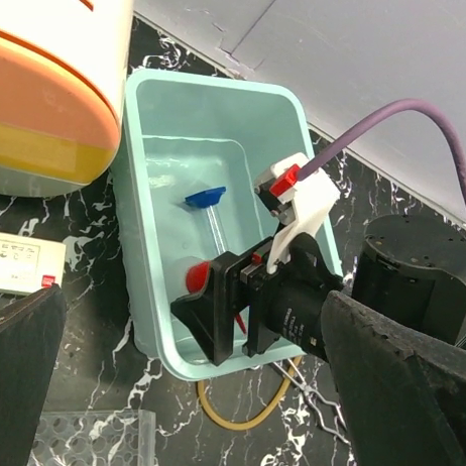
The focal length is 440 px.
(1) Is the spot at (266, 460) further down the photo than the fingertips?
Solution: Yes.
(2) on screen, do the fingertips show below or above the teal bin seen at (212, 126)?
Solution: Below.
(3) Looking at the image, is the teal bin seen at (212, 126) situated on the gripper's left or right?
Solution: Right.
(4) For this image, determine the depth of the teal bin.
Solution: 527 mm.
